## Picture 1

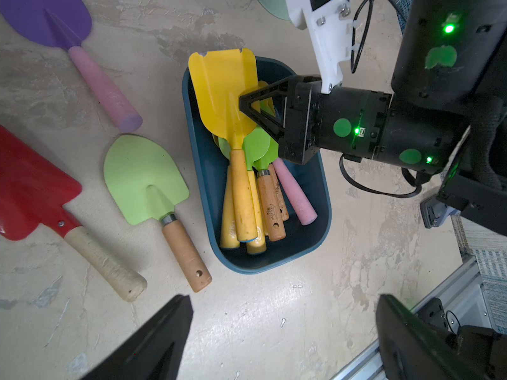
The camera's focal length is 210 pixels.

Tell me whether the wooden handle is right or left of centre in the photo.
Left.
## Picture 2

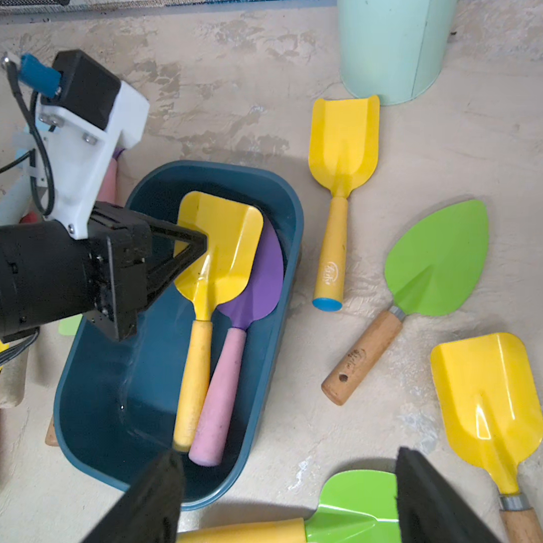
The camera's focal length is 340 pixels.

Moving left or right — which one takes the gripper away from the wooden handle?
Left.
